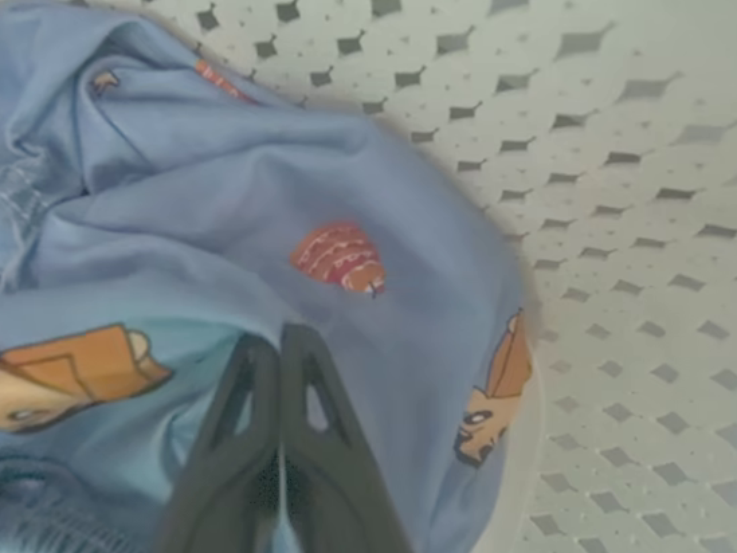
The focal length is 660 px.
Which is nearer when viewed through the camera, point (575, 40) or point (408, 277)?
point (575, 40)

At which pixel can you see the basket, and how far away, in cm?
(649,24), 8.4 cm

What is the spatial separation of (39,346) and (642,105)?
3.89 inches

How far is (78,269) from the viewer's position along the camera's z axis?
0.111 meters

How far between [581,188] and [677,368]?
0.050 metres

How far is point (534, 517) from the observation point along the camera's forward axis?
0.609ft

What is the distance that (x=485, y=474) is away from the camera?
0.184 metres

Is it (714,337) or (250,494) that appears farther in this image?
(714,337)

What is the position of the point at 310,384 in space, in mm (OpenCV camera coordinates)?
(-8, 14, 88)

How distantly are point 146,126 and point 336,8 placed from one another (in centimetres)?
4.4

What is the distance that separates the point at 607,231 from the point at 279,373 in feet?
0.270

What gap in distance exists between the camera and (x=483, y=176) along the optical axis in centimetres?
13.9

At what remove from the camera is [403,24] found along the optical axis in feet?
0.331

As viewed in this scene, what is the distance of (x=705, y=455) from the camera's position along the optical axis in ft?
0.487

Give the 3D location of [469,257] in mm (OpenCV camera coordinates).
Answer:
(21, -4, 143)

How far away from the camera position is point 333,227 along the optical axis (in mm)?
132

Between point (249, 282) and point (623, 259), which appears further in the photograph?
point (623, 259)

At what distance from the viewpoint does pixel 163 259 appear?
0.349ft
